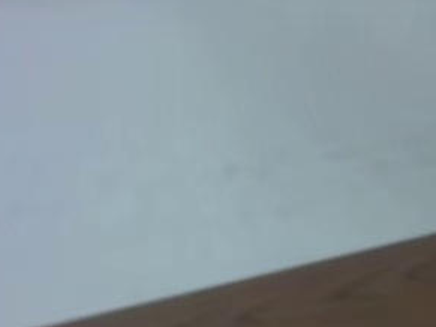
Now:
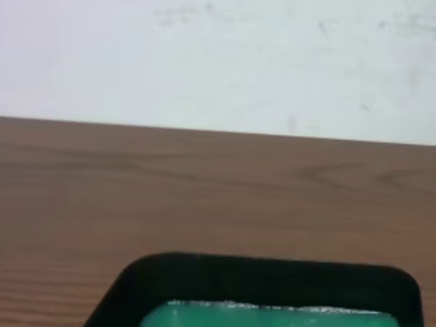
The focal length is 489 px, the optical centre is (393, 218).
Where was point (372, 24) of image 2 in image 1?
[192, 179]
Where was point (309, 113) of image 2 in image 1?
[154, 275]
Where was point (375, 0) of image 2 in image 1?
[188, 158]
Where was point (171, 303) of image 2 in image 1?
out of view
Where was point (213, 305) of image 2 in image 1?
out of view
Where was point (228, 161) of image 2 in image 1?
out of view
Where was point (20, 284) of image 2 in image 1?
out of view
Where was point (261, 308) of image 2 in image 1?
out of view
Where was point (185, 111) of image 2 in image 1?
[16, 314]
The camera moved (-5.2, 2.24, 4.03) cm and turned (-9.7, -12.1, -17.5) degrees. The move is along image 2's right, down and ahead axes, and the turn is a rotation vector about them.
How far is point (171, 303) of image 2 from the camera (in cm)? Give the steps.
In image 1: out of view, so can't triangulate
Depth by eye ≈ 32.6 cm
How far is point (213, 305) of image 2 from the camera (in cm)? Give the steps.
In image 1: out of view, so can't triangulate
Depth by eye ≈ 33.0 cm
